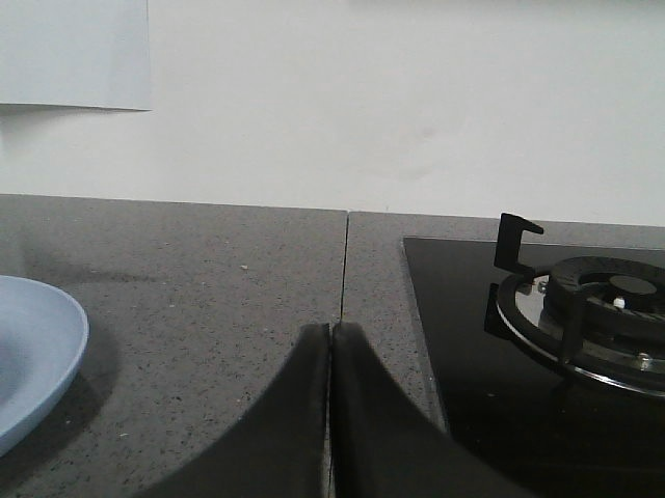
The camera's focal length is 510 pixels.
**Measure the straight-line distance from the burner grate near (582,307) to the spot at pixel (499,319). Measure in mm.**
Around 64 mm

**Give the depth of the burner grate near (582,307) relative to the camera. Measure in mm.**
Around 332 mm

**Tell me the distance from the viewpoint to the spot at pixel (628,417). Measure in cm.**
Around 28.8 cm

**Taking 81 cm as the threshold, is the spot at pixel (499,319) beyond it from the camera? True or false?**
False

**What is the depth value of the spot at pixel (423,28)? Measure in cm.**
Around 56.3 cm

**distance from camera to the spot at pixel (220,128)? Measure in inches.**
Around 23.5 in

